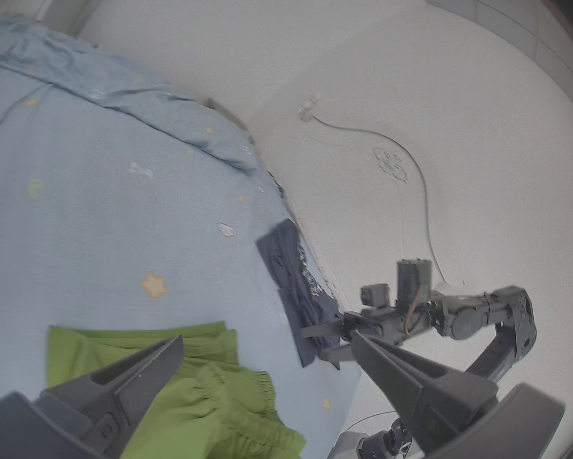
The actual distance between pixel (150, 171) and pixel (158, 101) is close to 294 mm.
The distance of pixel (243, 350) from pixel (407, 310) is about 263 mm.
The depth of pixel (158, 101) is 412 mm.
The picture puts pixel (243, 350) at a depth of 259 mm.
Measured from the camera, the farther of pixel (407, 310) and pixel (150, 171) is pixel (150, 171).
